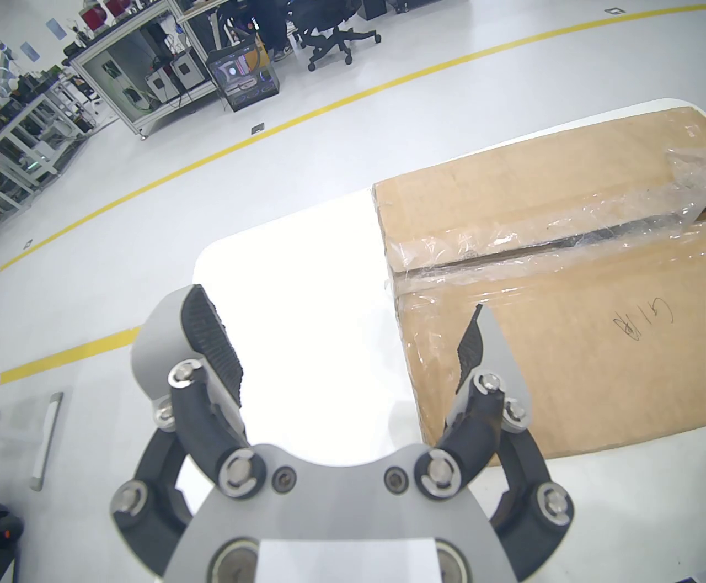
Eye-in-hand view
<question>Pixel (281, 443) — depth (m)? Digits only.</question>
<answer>0.33</answer>
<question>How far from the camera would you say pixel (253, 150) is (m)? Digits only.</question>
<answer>1.89</answer>
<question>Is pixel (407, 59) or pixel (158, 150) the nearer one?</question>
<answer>pixel (407, 59)</answer>
